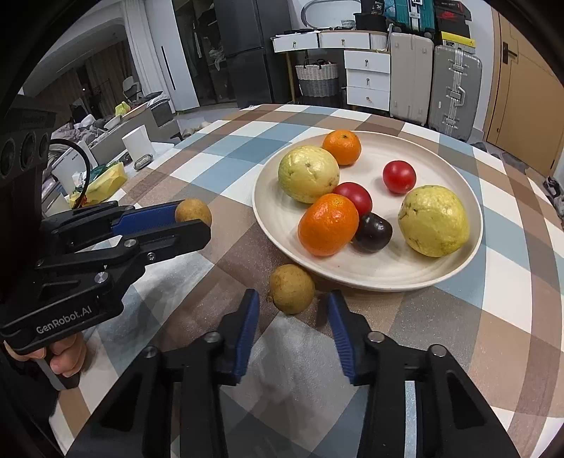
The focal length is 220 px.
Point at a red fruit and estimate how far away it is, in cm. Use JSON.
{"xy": [353, 191], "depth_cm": 14.7}
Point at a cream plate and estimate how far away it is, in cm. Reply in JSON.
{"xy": [396, 267], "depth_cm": 13.5}
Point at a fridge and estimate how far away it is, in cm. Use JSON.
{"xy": [259, 81], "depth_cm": 180.7}
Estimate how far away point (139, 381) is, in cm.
4.9
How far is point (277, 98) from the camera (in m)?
1.939
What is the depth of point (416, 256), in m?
0.139
